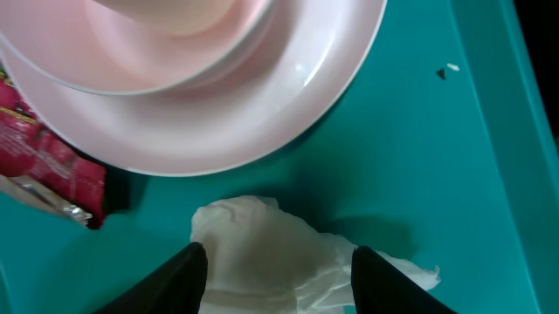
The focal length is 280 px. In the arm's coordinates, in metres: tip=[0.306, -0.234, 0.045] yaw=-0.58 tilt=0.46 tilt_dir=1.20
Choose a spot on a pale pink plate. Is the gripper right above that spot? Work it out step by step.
Pale pink plate: at (196, 133)
Spot straight below the gripper: (282, 243)
Gap right in the picture ≈ -0.043 m
Gap up in the picture ≈ 0.044 m
Picture right, in the arm's axes = (cos(yaw), sin(yaw)) = (cos(-0.58), sin(-0.58)) = (0.836, -0.548)
Picture up, in the arm's axes = (-sin(yaw), cos(yaw)) = (0.548, 0.836)
Move = gap right · picture right + gap up · picture up = -0.043 · (0.836, -0.548) + 0.044 · (0.548, 0.836) = (-0.012, 0.060) m
Target = tip + move = (0.306, -0.234) + (-0.012, 0.060) = (0.294, -0.174) m
Distance to move = √((-0.012)² + 0.060²) = 0.061 m
Lined up (within 0.02 m)? 0.061 ≥ 0.02, so no
